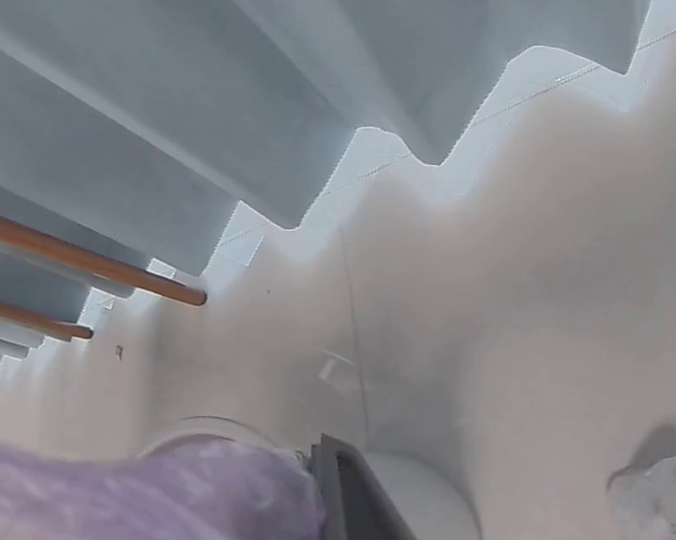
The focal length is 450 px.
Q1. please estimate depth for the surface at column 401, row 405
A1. I'd say 45.3 centimetres.

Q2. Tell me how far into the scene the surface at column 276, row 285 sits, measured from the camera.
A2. 60.8 centimetres from the camera.

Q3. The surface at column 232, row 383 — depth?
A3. 59.2 centimetres, roughly.

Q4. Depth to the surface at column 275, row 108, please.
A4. Close to 45.9 centimetres.

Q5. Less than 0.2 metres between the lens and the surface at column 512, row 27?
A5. nope

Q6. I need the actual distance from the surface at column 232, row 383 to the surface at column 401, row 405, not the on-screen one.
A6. ~25.2 centimetres

